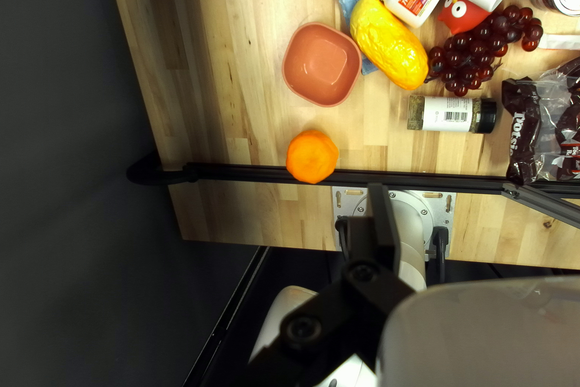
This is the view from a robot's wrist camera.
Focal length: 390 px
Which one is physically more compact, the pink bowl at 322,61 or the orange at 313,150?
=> The orange
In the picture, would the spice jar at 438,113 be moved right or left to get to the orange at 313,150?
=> Left
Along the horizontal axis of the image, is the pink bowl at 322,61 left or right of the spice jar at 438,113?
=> Left
